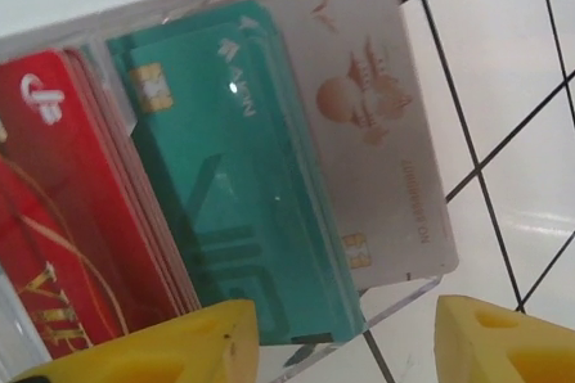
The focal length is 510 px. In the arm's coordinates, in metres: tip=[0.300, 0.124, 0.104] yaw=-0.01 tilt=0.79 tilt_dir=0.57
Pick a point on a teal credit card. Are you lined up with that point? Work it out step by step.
Teal credit card: at (223, 142)
Spot straight below the gripper: (223, 264)
Gap right in the image ~ -0.002 m
Gap up in the image ~ 0.032 m
Image right, in the arm's axes = (cos(yaw), sin(yaw)) = (cos(-0.01), sin(-0.01)) = (1.000, -0.010)
Image up, in the arm's axes = (-sin(yaw), cos(yaw)) = (0.010, 1.000)
Move = gap right * image right + gap up * image up = -0.002 * (1.000, -0.010) + 0.032 * (0.010, 1.000) = (-0.002, 0.032) m
Goal = tip + move = (0.300, 0.124) + (-0.002, 0.032) = (0.298, 0.156) m
Length of the move = sqrt((-0.002)**2 + 0.032**2) = 0.032 m
Lined up (within 0.02 m)? 0.032 >= 0.02, so no
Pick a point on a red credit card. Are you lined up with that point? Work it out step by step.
Red credit card: at (50, 206)
Spot straight below the gripper: (223, 264)
Gap right in the image ~ -0.037 m
Gap up in the image ~ 0.020 m
Image right, in the arm's axes = (cos(yaw), sin(yaw)) = (cos(-0.01), sin(-0.01)) = (1.000, -0.010)
Image up, in the arm's axes = (-sin(yaw), cos(yaw)) = (0.010, 1.000)
Move = gap right * image right + gap up * image up = -0.037 * (1.000, -0.010) + 0.020 * (0.010, 1.000) = (-0.037, 0.020) m
Goal = tip + move = (0.300, 0.124) + (-0.037, 0.020) = (0.263, 0.144) m
Length of the move = sqrt((-0.037)**2 + 0.020**2) = 0.042 m
Lined up (within 0.02 m)? 0.042 >= 0.02, so no
